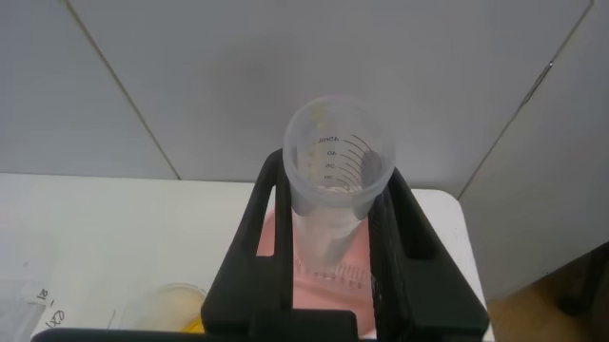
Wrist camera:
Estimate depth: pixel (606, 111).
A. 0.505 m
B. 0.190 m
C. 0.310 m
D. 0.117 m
C.
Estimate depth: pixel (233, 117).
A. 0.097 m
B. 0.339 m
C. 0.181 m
B.
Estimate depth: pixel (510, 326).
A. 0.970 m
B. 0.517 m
A.
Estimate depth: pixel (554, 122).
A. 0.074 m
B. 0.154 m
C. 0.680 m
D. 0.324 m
D.
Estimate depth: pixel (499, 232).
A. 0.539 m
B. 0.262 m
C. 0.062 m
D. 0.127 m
A.
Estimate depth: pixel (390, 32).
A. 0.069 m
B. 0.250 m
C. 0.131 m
B.
